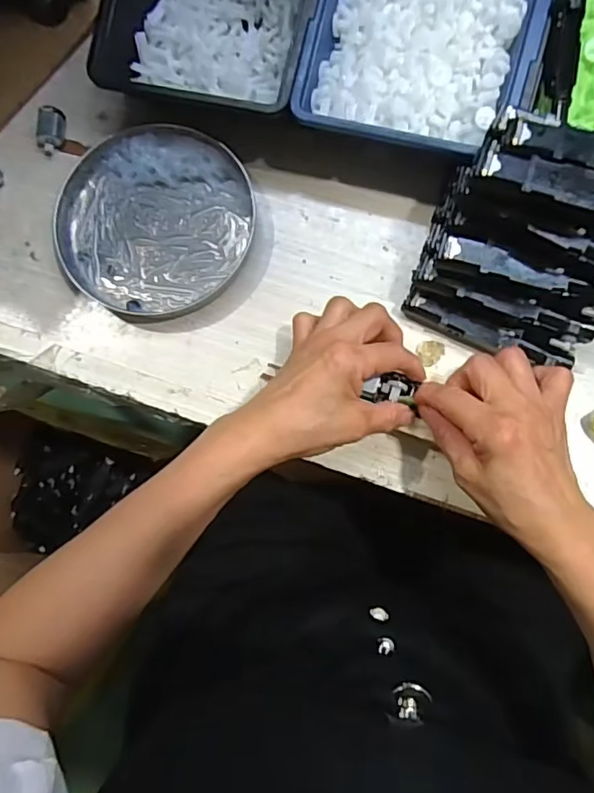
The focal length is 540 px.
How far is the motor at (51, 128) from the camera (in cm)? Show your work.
Edges: (53, 106), (49, 156)
True size: about 3.9 cm
Size in the image = sqrt((53 - 49)^2 + (156 - 106)^2) = 50 px
Depth = focal length * true size / size in the image = 540 * 3.9 / 50 = 42.1 cm
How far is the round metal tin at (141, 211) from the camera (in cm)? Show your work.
Edges: (52, 222), (255, 222)
True size: about 15.1 cm
Size in the image = 255 - 52 = 203 px
Depth = focal length * true size / size in the image = 540 * 15.1 / 203 = 40.2 cm
